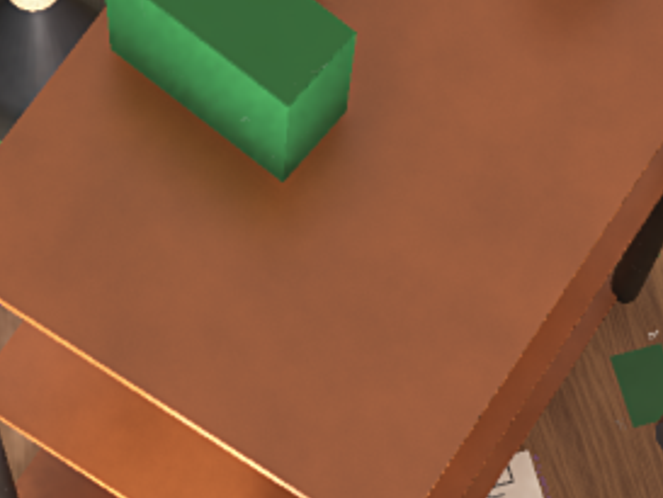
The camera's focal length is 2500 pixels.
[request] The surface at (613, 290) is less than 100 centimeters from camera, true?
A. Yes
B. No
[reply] B
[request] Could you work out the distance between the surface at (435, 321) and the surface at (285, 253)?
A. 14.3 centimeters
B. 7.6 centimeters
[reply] B
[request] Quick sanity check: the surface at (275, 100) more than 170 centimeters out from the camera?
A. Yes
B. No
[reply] B
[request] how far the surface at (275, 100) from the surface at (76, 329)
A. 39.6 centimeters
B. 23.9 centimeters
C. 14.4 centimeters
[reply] C
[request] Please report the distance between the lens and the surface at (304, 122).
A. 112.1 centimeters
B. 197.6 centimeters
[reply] A
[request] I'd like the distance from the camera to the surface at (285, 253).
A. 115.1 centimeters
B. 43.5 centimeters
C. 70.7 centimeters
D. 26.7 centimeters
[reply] A
